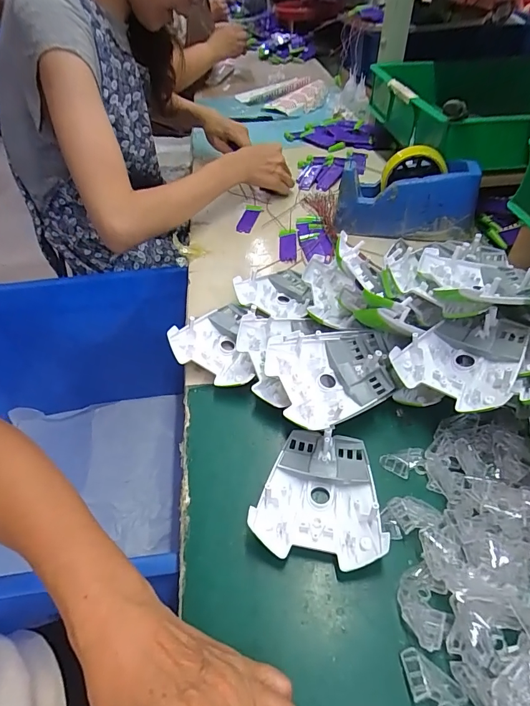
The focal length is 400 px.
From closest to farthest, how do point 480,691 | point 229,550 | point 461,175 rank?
point 480,691
point 229,550
point 461,175

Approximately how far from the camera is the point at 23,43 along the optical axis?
52.2 cm

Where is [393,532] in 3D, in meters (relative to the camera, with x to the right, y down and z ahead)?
(0.102, 0.143, 0.318)

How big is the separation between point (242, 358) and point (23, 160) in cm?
53.1

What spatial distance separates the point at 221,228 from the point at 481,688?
615mm

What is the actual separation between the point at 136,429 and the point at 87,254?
1.216 ft

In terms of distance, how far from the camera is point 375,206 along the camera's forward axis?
58.8 cm

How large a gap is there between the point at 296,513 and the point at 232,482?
0.205 feet

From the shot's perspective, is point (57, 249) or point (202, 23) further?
point (202, 23)

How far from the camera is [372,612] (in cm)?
28.3

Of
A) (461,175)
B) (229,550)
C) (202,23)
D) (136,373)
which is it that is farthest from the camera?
(202,23)

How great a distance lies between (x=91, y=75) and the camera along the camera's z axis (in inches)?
21.02

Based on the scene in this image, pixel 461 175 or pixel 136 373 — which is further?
pixel 136 373

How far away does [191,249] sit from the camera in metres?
0.605

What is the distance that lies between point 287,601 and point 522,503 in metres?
0.188

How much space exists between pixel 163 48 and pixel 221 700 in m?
0.874

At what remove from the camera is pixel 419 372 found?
14.56 inches

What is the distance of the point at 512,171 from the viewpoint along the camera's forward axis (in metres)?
0.606

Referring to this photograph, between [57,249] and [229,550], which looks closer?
[229,550]

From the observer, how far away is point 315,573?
30.3 centimetres

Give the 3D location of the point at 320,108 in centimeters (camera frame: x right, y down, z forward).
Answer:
(15.0, -65.8, 107.4)

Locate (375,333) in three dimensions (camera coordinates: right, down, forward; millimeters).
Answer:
(116, -21, 421)

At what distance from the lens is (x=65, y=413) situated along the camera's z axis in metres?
0.876
